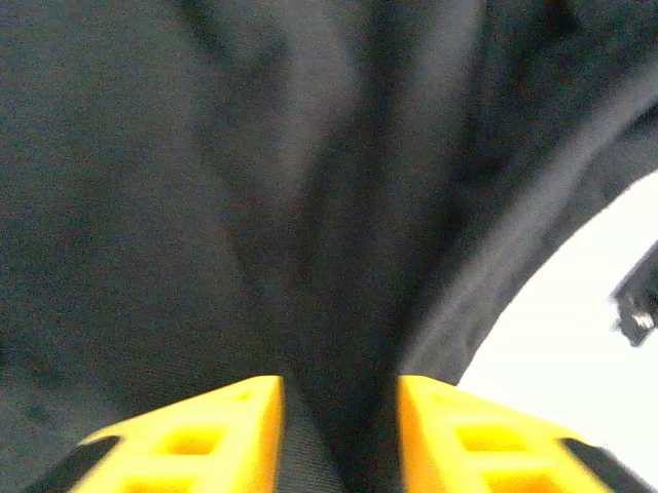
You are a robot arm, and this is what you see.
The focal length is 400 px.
- I'd like the distance from the camera to pixel column 93, row 51.
- 110 millimetres
- What's the length of the vector from pixel column 64, row 378 to pixel column 93, row 51?
- 92 millimetres
- How much more distant from the viewpoint is pixel column 593, row 308 than pixel column 220, row 393?
- 232 millimetres
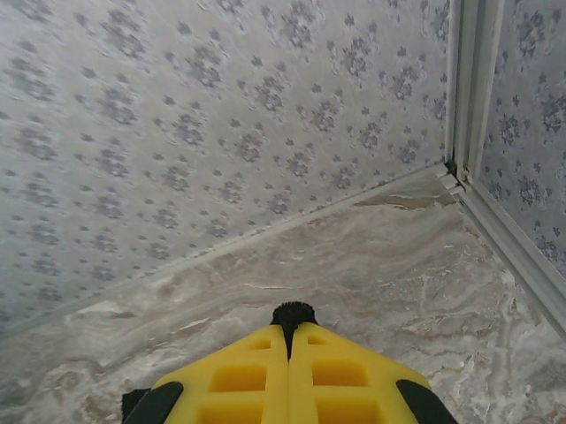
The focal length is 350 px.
- I'd like the distance from the camera to pixel column 26, row 345.
- 625 millimetres
- What's the length of the vector from pixel column 406, row 168 to pixel column 120, row 145?
- 444 millimetres
- How much more distant from the viewpoint is pixel column 199, row 329 than pixel column 120, row 145?
- 84 millimetres
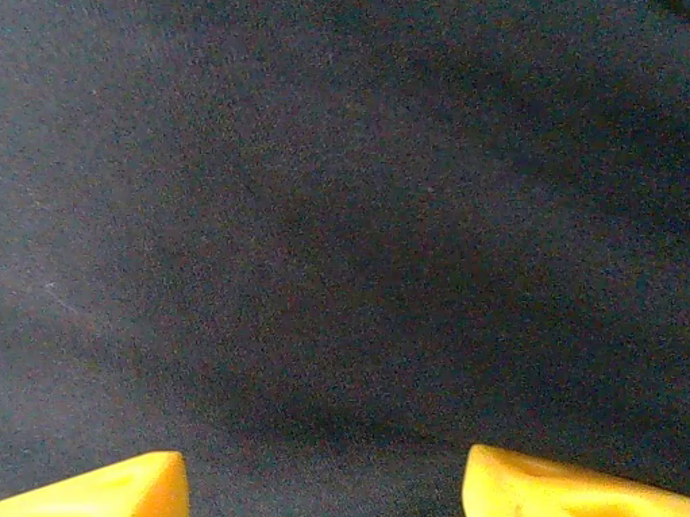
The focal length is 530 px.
- I'd like the distance from the camera to pixel column 150, row 213.
- 106 millimetres
- What's the length of the vector from pixel column 3, row 238 to pixel column 235, row 112?
- 61 millimetres
